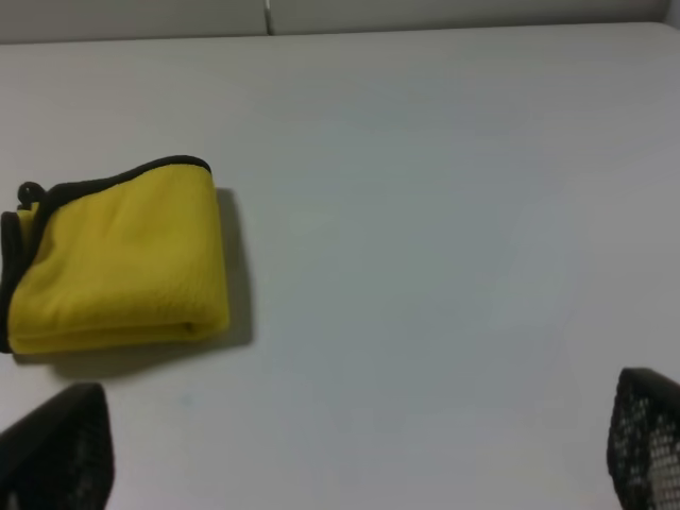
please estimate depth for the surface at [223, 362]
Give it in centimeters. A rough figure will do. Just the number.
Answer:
43
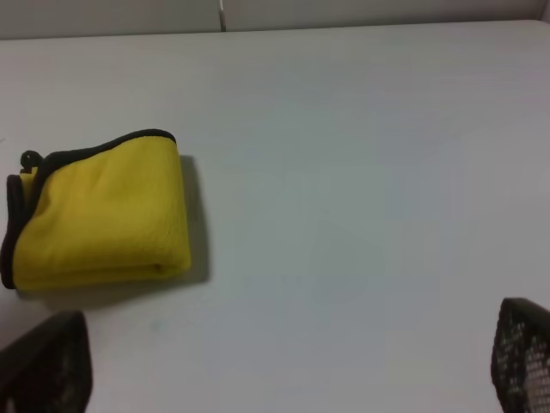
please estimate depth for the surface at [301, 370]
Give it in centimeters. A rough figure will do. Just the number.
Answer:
39
